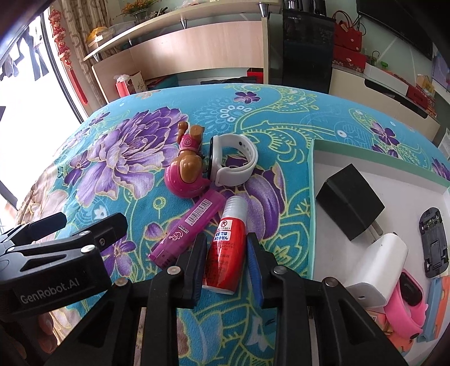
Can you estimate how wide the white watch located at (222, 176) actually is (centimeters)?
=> 4 cm.
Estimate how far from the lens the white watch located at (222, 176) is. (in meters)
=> 0.15 m.
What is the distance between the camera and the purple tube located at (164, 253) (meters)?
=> 0.12 m.
